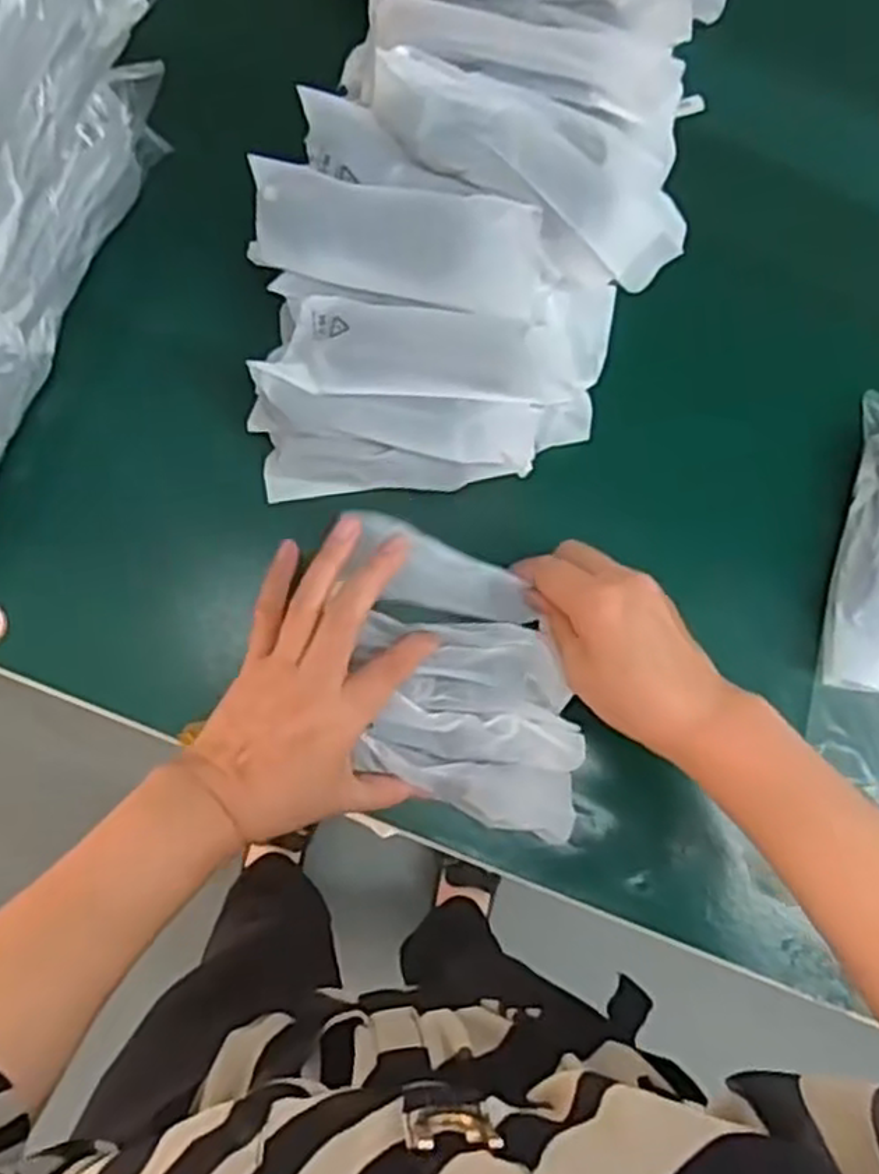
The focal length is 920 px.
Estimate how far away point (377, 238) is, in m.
0.463
